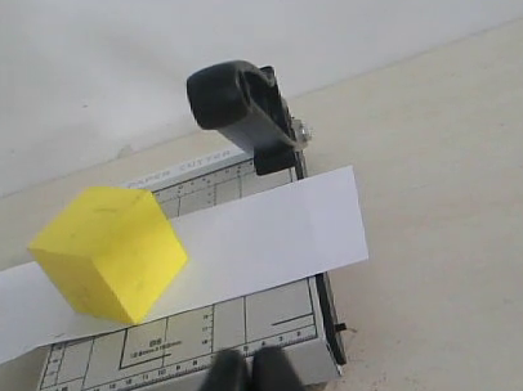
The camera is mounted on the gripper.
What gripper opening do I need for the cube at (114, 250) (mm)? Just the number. 86
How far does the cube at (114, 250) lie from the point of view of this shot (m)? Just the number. 0.364
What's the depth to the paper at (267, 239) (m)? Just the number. 0.407
